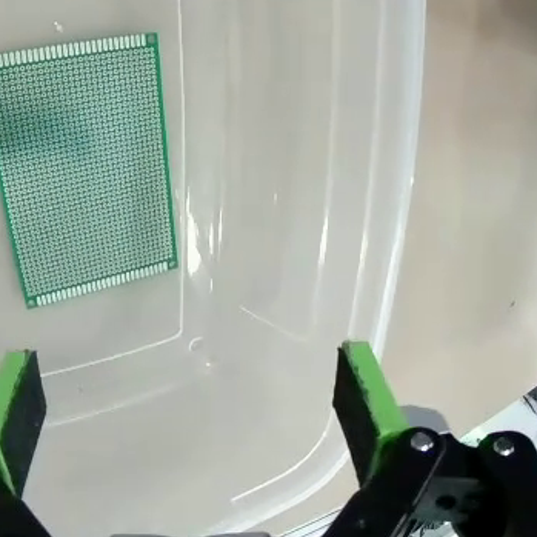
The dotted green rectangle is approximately 7.9 cm in width.
